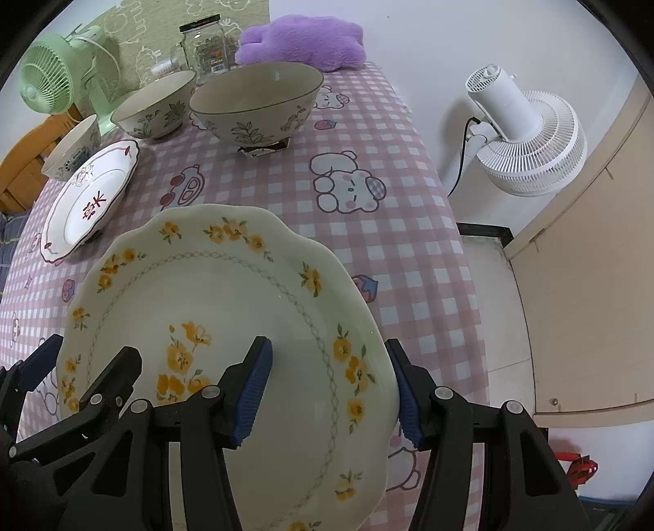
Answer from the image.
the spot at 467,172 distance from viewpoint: 27.4 in.
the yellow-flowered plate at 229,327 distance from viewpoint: 5.1 in.
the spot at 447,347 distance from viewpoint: 6.2 in.
